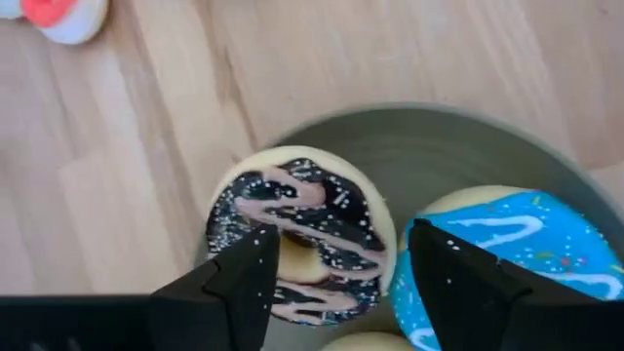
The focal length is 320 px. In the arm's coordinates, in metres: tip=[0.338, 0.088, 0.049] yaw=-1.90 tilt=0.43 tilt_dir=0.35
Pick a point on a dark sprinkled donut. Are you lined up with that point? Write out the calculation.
Dark sprinkled donut: at (296, 229)
Where the gripper would land: (346, 228)
Offset right in the picture ~ -0.019 m
Offset up in the picture ~ -0.001 m
Picture right, in the arm's axes = (cos(yaw), sin(yaw)) = (cos(-1.90), sin(-1.90)) = (-0.323, -0.946)
Picture up, in the arm's axes = (-sin(yaw), cos(yaw)) = (0.946, -0.323)
Move = offset right * picture right + offset up * picture up = -0.019 * (-0.323, -0.946) + (-0.001) * (0.946, -0.323) = (0.005, 0.018) m
Goal = tip + move = (0.338, 0.088) + (0.005, 0.018) = (0.343, 0.106) m
Length of the move = sqrt(0.005**2 + 0.018**2) = 0.019 m
Lined up (within 0.02 m)? 0.019 < 0.02, so yes
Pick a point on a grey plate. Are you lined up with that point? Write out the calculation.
Grey plate: at (440, 146)
Where the gripper would land: (346, 228)
Offset right in the picture ~ 0.035 m
Offset up in the picture ~ 0.031 m
Picture right, in the arm's axes = (cos(yaw), sin(yaw)) = (cos(-1.90), sin(-1.90)) = (-0.323, -0.946)
Picture up, in the arm's axes = (-sin(yaw), cos(yaw)) = (0.946, -0.323)
Move = offset right * picture right + offset up * picture up = 0.035 * (-0.323, -0.946) + 0.031 * (0.946, -0.323) = (0.018, -0.043) m
Goal = tip + move = (0.338, 0.088) + (0.018, -0.043) = (0.356, 0.045) m
Length of the move = sqrt(0.018**2 + (-0.043)**2) = 0.047 m
Lined up (within 0.02 m)? 0.047 >= 0.02, so no
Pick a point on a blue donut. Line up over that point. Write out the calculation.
Blue donut: at (497, 243)
Where the gripper would land: (346, 228)
Offset right in the picture ~ 0.053 m
Offset up in the picture ~ -0.006 m
Picture right, in the arm's axes = (cos(yaw), sin(yaw)) = (cos(-1.90), sin(-1.90)) = (-0.323, -0.946)
Picture up, in the arm's axes = (-sin(yaw), cos(yaw)) = (0.946, -0.323)
Move = offset right * picture right + offset up * picture up = 0.053 * (-0.323, -0.946) + (-0.006) * (0.946, -0.323) = (-0.023, -0.048) m
Goal = tip + move = (0.338, 0.088) + (-0.023, -0.048) = (0.315, 0.040) m
Length of the move = sqrt((-0.023)**2 + (-0.048)**2) = 0.053 m
Already lined up (within 0.02 m)? 0.053 >= 0.02, so no
